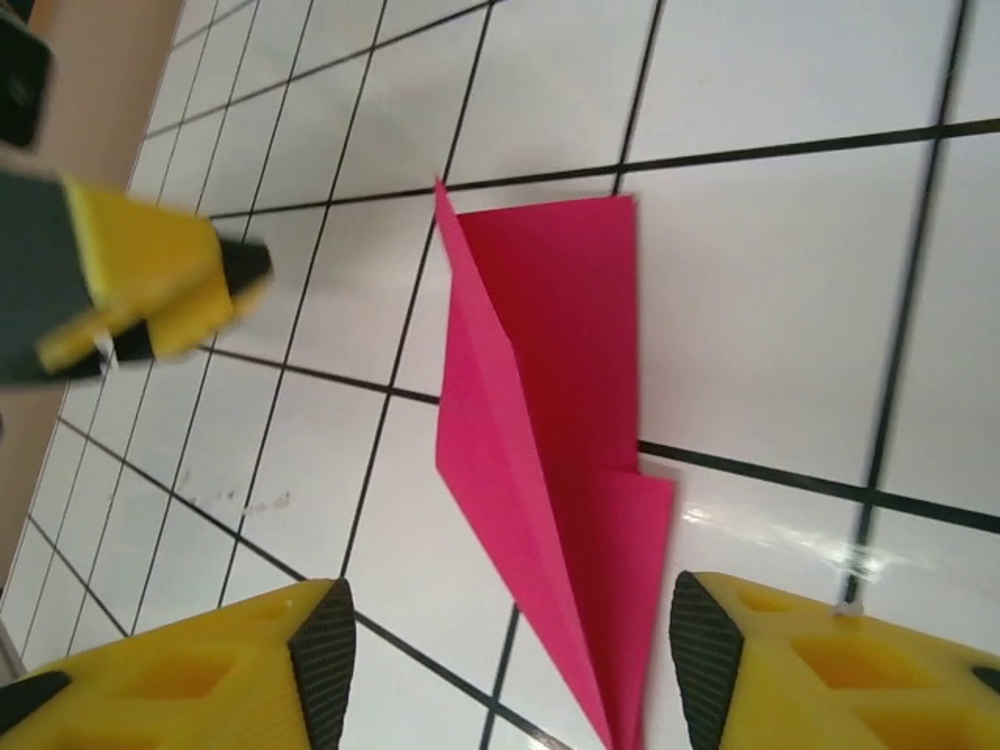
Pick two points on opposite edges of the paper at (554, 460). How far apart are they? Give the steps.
Physical size ≈ 16.8 cm
Edge pixels: (554, 203), (554, 661)
Size in pixels = 661 - 203 = 458 px
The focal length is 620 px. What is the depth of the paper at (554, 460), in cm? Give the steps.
Depth = focal length * physical size / size in pixels = 620 * 16.8 / 458 = 22.7 cm
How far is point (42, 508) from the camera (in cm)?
58.4
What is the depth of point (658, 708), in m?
0.180
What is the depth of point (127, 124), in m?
0.661
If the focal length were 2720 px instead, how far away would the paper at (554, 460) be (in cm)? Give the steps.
Depth = focal length * physical size / size in pixels = 2720 * 16.8 / 458 = 99.8 cm
